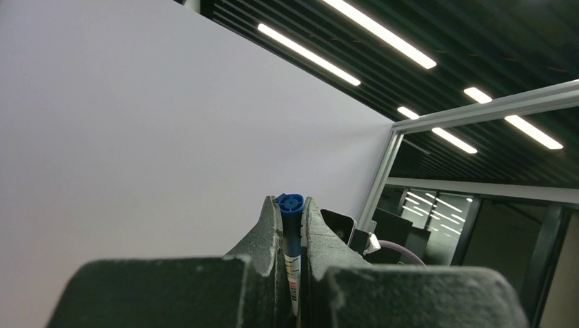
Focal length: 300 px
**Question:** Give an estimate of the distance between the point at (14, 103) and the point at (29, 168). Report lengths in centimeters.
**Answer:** Roughly 14.3 centimeters

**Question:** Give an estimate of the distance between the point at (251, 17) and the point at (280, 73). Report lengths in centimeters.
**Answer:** Roughly 226.9 centimeters

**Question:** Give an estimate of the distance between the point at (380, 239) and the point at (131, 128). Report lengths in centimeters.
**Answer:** Roughly 81.8 centimeters

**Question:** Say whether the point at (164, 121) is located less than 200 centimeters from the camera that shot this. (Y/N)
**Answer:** Y

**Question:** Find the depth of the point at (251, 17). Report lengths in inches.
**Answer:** Roughly 109.1 inches

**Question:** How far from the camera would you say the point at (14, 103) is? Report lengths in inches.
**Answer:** Roughly 25.5 inches

